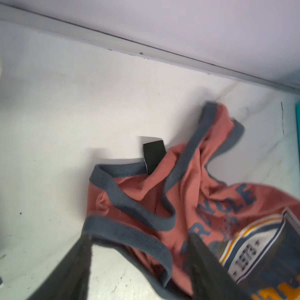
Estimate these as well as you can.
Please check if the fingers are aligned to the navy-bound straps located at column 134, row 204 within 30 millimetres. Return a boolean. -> false
